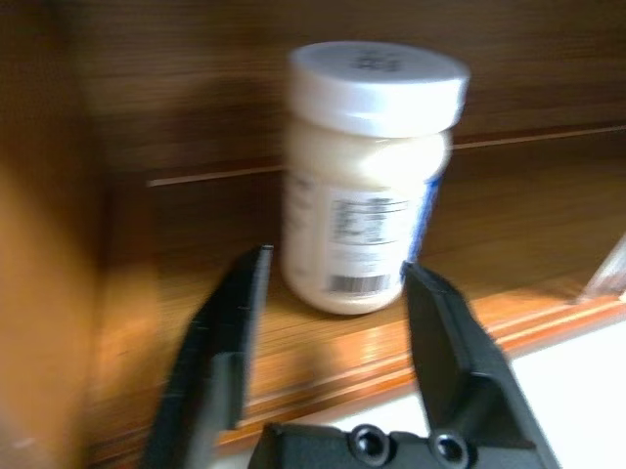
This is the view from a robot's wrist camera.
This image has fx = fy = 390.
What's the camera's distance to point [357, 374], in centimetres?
14 centimetres
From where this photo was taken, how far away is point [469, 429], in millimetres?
83 millimetres
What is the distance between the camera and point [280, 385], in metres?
0.14 metres
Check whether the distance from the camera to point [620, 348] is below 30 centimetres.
Yes
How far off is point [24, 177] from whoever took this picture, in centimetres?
11 centimetres
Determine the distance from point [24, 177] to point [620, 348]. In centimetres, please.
24 centimetres
